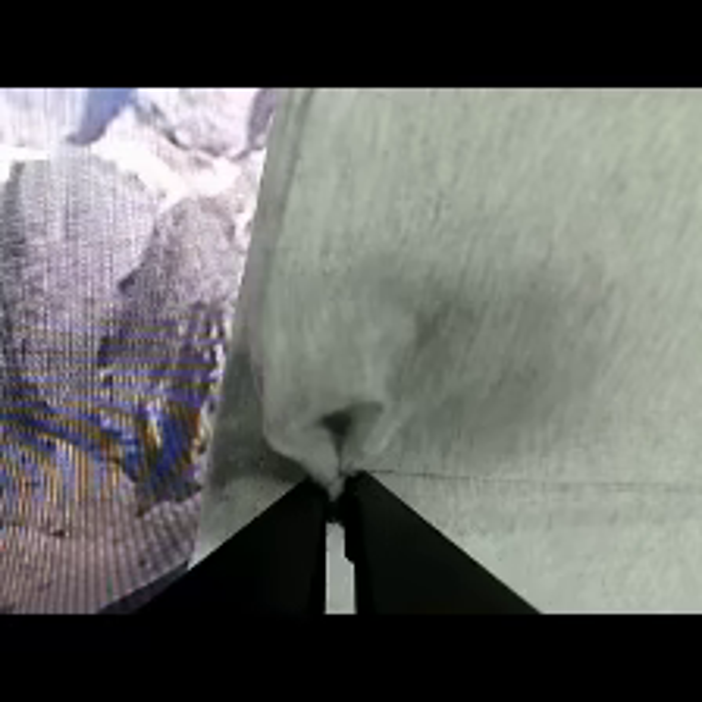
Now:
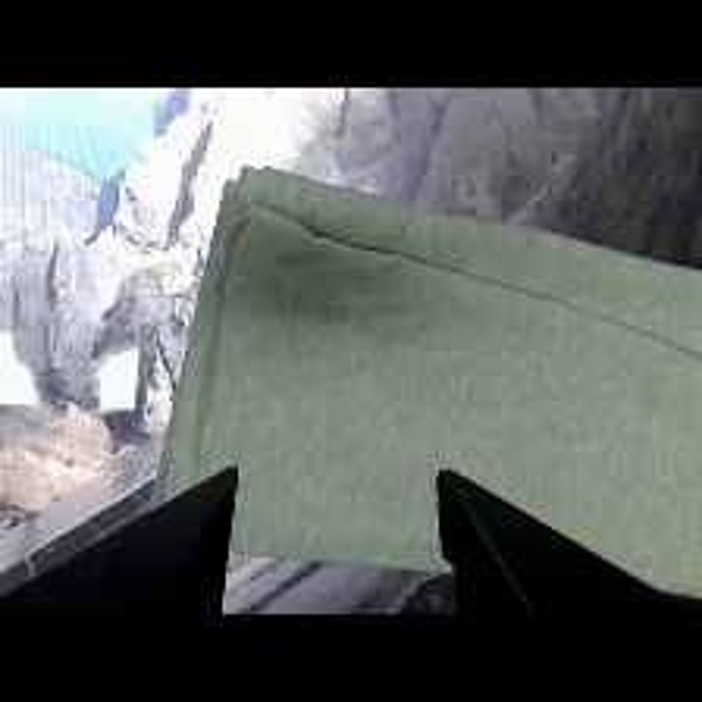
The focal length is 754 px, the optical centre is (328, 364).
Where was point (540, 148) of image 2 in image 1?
out of view
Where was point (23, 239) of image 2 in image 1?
out of view
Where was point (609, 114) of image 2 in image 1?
out of view
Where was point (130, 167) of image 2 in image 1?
out of view
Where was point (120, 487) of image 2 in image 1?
[152, 565]
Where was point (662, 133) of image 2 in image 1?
out of view
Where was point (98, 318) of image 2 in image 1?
[110, 289]
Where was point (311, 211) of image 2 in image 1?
moved
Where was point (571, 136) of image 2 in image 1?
out of view
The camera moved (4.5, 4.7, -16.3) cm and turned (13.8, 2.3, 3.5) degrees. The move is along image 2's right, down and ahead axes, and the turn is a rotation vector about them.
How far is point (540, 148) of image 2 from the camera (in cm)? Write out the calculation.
In image 1: out of view, so can't triangulate
Estimated depth ≈ 37.1 cm
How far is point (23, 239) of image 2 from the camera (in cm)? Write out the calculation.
In image 1: out of view, so can't triangulate
Estimated depth ≈ 31.2 cm
